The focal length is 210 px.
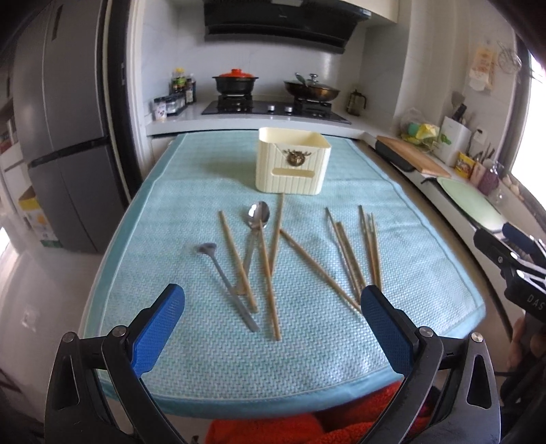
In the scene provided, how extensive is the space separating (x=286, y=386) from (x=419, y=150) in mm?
1025

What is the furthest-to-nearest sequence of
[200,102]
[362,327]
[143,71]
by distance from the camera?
[200,102] → [143,71] → [362,327]

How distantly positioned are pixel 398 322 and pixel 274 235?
324mm

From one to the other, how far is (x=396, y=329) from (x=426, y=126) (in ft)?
3.65

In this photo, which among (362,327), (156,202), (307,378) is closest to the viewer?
(307,378)

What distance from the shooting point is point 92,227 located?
3.154ft

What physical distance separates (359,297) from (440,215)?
48.1 centimetres

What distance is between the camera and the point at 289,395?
190 millimetres

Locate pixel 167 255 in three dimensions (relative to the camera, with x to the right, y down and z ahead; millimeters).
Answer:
(-180, 51, 331)

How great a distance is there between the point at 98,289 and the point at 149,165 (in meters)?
0.75

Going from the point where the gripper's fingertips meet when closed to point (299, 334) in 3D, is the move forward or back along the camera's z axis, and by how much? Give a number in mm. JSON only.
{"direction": "forward", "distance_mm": 122}

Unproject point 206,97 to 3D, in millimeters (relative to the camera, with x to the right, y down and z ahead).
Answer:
(-425, -848, 1161)

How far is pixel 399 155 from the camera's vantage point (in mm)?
667

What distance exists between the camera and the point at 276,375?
207 mm

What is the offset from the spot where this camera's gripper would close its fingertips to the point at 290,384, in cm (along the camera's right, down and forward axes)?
(2.3, 15.5, 6.9)

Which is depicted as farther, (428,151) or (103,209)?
(103,209)

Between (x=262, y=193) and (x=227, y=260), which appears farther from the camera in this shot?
(x=262, y=193)

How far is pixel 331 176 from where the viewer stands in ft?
1.94

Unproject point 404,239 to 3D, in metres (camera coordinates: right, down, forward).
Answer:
(0.303, 0.031, 0.411)

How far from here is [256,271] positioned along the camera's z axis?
0.33 metres

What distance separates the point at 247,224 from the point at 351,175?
0.40 meters

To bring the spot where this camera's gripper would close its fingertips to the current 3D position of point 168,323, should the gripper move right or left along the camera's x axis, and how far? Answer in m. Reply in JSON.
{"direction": "left", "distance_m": 0.051}

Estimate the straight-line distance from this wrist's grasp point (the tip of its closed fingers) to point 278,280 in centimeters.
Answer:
19.5

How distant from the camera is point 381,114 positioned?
101.2 cm

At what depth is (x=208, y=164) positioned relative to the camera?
23.14 inches

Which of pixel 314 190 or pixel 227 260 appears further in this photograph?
pixel 314 190

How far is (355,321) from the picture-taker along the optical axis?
0.875ft
